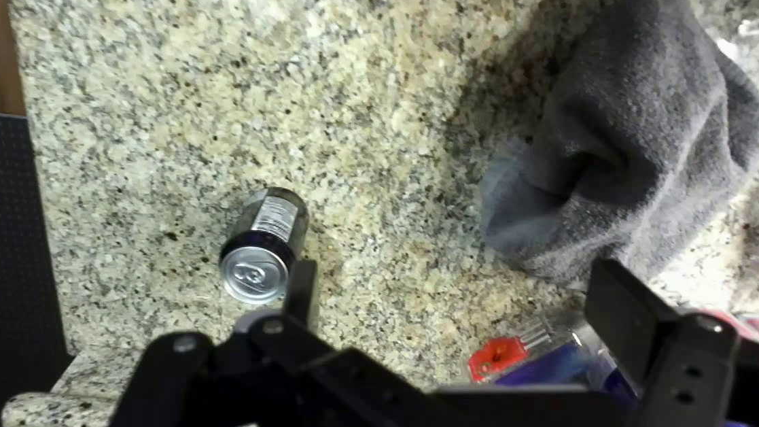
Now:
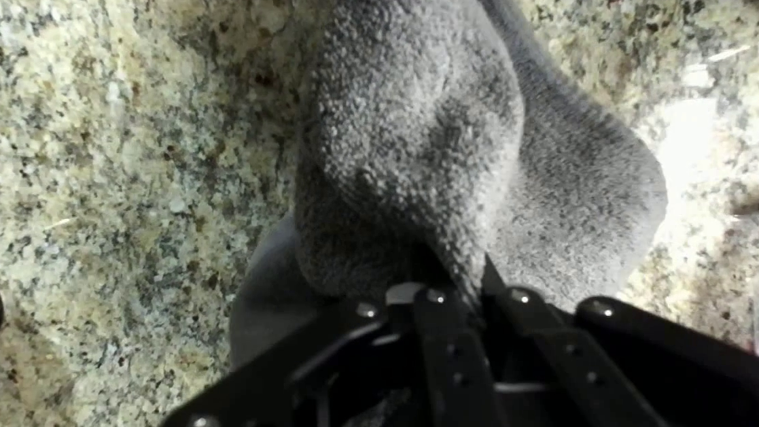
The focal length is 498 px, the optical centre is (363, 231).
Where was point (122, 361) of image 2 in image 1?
[376, 248]
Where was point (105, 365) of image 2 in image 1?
[365, 251]
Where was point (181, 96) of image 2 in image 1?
[435, 81]
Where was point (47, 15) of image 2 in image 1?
[354, 30]
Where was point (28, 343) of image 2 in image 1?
[317, 239]
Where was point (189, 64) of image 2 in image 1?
[443, 60]
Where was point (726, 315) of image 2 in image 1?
out of view
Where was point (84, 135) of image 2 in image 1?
[369, 107]
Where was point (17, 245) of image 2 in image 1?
[317, 178]
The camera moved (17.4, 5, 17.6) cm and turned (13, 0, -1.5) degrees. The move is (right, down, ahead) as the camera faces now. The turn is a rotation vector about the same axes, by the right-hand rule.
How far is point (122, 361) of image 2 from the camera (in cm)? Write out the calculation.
In image 1: (376, 248)
Lens distortion: small
Without the rotation = (376, 248) rotated by (-13, 0, 1.5) degrees = (374, 364)
Parallax in x = 374 − 122 = 252 px
Pixels from centre = 374 − 363 = 11 px
Depth = (focal length × move right − pixels from centre × move ahead) ÷ parallax = (498 × 17.4 − 11 × 17.6) ÷ 252 = (8665.2 − 193.6) ÷ 252 = 8471.6 ÷ 252 = 33.6 cm
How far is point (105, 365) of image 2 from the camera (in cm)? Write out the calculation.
In image 1: (365, 251)
Lens distortion: small
Without the rotation = (365, 251) rotated by (-13, 0, 1.5) degrees = (363, 367)
Parallax in x = 363 − 105 = 258 px
Pixels from centre = 363 − 363 = 0 px
Depth = (focal length × move right − pixels from centre × move ahead) ÷ parallax = (498 × 17.4 − 0 × 17.6) ÷ 258 = (8665.2 − 0) ÷ 258 = 8665.2 ÷ 258 = 33.6 cm
